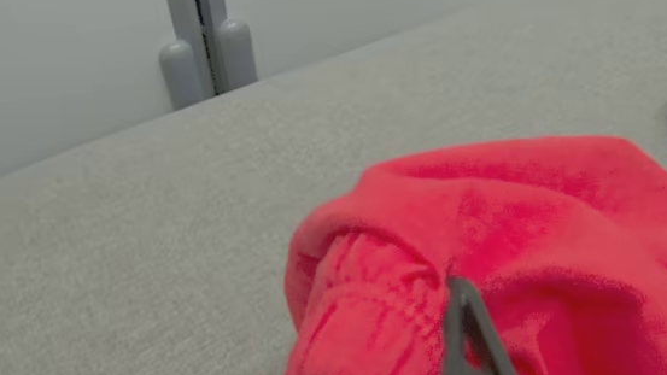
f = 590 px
The 3D distance between the surface at <88, 40> and the surface at <92, 328> comes to 0.412 m.
Checking the surface at <88, 40> against the surface at <551, 119>, the one with less depth is the surface at <551, 119>.
Relative to the camera, the surface at <604, 78> sits at a depth of 0.460 m.
Of the surface at <7, 145> and the surface at <235, 283>, the lower depth value goes to the surface at <235, 283>.
From the lens, the surface at <92, 328> is about 0.322 m away.
The distance between the lens and the surface at <56, 197> is 0.397 m.
The surface at <7, 145> lies at a distance from the surface at <56, 197> of about 0.326 m.
distance from the surface at <235, 283> to the surface at <604, 78> is roughly 0.330 m
